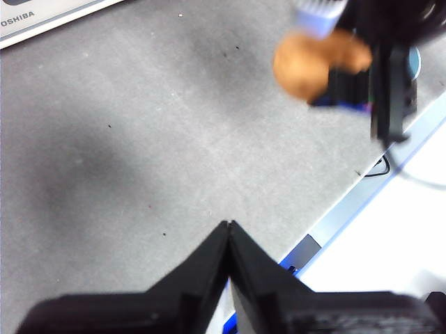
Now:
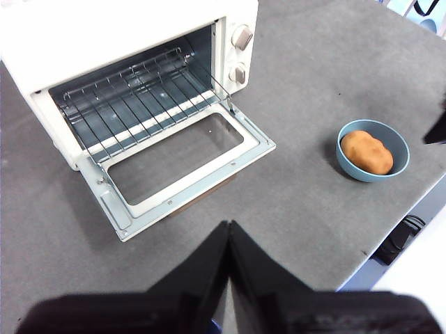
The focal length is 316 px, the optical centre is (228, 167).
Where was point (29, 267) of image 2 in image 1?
out of view
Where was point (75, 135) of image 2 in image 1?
out of view
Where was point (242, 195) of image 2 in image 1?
[222, 101]
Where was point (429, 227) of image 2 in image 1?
[425, 149]
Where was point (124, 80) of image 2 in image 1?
out of view
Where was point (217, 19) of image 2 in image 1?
out of view
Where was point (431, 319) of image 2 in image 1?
on the gripper
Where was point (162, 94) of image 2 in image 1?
out of view
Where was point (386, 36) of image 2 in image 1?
out of view
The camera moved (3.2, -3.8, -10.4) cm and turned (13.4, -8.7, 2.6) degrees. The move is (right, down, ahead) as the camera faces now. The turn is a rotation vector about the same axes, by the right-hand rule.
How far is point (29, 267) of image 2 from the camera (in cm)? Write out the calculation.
Match in image 1: out of view, so can't triangulate
Depth by eye ≈ 45.8 cm
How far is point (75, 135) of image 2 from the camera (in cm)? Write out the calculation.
Match in image 1: out of view, so can't triangulate
Depth by eye ≈ 46.9 cm
